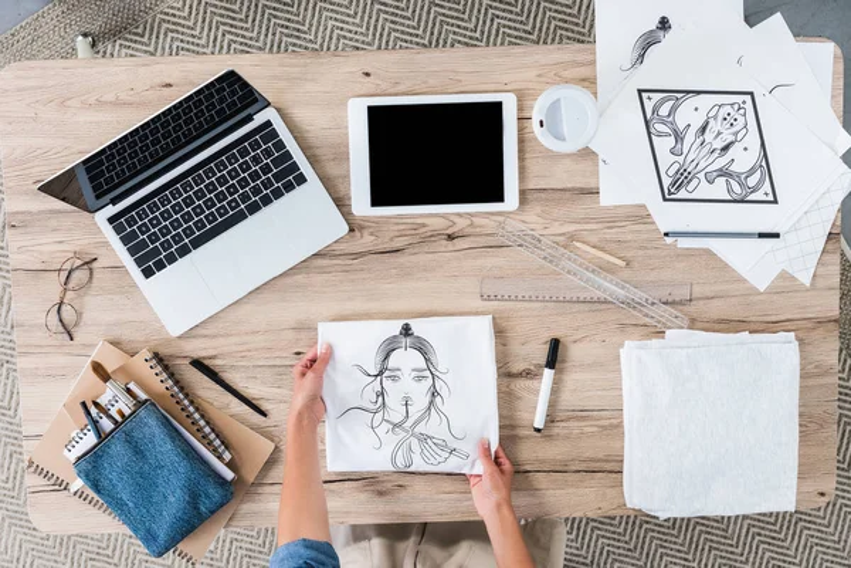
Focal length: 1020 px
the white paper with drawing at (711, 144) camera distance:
146 centimeters
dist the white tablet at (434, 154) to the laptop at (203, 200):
34 centimeters
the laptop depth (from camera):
145 centimeters
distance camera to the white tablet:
144 centimeters
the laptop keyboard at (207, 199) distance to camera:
145 centimeters
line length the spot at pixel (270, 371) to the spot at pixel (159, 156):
35 centimeters
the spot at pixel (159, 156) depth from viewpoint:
144 centimeters
